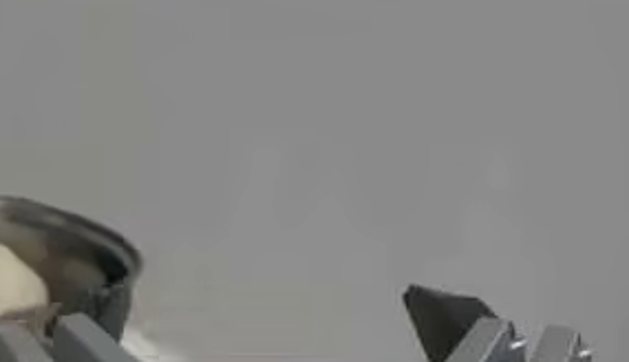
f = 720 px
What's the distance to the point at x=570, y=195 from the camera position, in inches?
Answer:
21.6 inches.
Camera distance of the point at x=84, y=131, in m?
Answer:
Its depth is about 0.650 meters.
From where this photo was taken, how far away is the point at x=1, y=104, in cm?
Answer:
Approximately 67.3 centimeters.
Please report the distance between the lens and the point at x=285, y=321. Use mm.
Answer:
It's about 610 millimeters away.
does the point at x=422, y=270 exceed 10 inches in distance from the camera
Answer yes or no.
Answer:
Yes.
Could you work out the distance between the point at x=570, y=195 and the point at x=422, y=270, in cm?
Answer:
About 12.2 centimeters.
